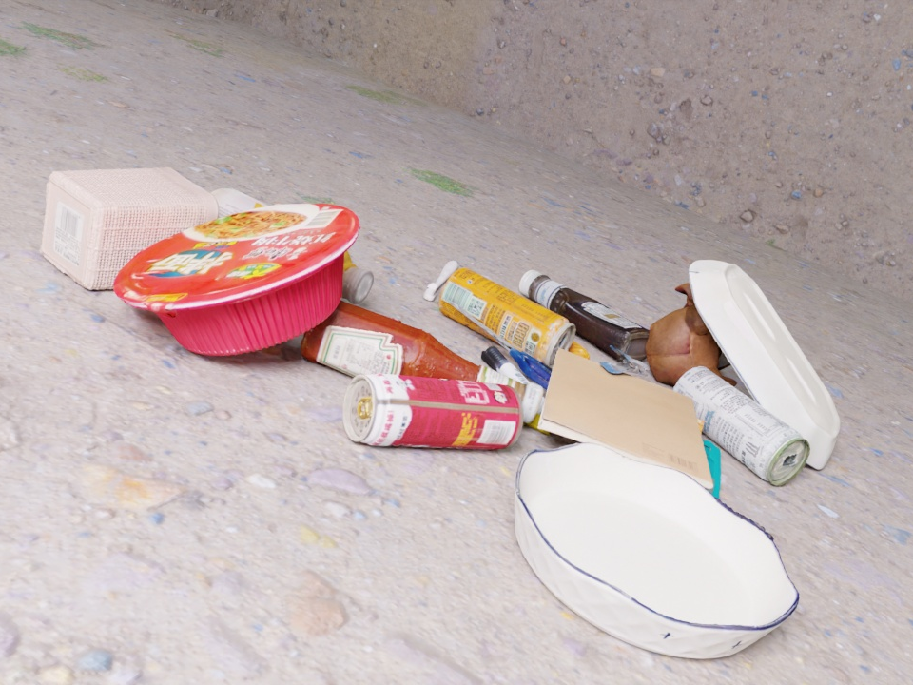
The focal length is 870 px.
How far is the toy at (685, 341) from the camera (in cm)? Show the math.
Edge pixels: (686, 283), (735, 384)
Real size across the view ≈ 13.7 cm
Apparent size = √((735 - 686)² + (384 - 283)²) = 112 px
Depth = focal length · real size / apparent size = 870 · 13.7 / 112 = 106.4 cm
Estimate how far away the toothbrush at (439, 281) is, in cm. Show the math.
Edge pixels: (455, 260), (425, 300)
Real size across the view ≈ 6.1 cm
Apparent size = √((455 - 425)² + (300 - 260)²) = 50 px
Depth = focal length · real size / apparent size = 870 · 6.1 / 50 = 106.1 cm
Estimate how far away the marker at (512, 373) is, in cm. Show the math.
Edge pixels: (492, 345), (538, 414)
Real size across the view ≈ 8.0 cm
Apparent size = √((538 - 492)² + (414 - 345)²) = 83 px
Depth = focal length · real size / apparent size = 870 · 8.0 / 83 = 83.9 cm
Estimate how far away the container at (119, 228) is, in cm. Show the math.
Edge pixels: (44, 215), (218, 215)
Real size across the view ≈ 15.0 cm
Apparent size = 218 - 44 = 174 px
Depth = focal length · real size / apparent size = 870 · 15.0 / 174 = 75.0 cm
